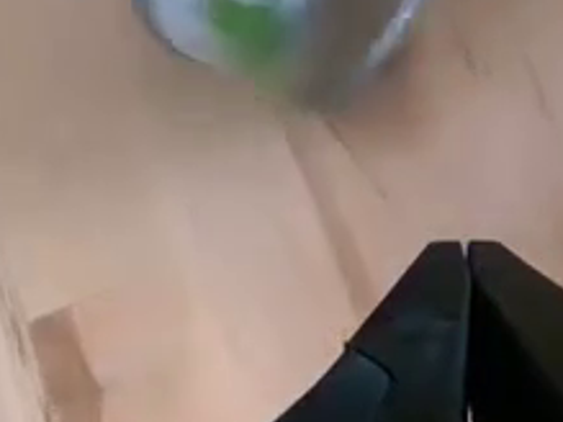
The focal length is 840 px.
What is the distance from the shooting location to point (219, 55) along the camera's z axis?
154 mm

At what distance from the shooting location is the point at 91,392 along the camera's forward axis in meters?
0.22

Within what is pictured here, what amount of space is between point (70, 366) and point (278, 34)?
0.12 meters

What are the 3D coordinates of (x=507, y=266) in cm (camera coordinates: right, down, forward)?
(2.6, 0.6, 9.5)

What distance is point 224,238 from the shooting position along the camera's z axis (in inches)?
8.41

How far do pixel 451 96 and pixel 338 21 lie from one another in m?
0.06

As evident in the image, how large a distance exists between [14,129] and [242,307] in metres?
0.08

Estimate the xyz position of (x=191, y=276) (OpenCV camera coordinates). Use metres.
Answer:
(-0.021, 0.016, 0.216)

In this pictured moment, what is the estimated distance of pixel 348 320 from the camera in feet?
0.67

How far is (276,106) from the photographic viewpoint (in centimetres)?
21.1

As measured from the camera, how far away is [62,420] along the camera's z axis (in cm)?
22.5

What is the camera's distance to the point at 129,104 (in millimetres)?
224

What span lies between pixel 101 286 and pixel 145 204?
0.02 m

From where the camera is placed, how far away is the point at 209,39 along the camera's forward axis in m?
0.15

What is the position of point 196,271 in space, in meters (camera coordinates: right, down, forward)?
(-0.020, 0.014, 0.215)

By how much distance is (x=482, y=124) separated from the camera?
194mm

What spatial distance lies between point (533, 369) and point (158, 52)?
0.555 ft

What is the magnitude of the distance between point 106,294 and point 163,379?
0.03 metres

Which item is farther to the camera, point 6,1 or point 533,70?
point 6,1
